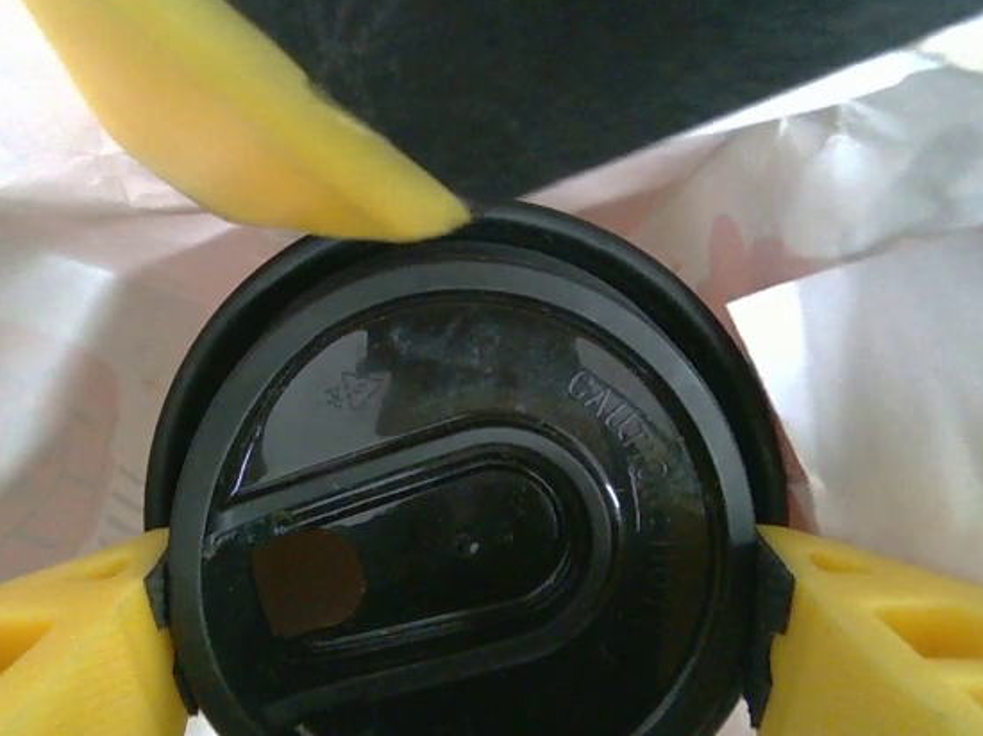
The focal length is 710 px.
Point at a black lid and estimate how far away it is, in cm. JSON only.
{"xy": [465, 467], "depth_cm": 8.5}
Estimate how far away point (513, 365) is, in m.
0.09
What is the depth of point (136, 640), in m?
0.07
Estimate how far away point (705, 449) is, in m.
0.08
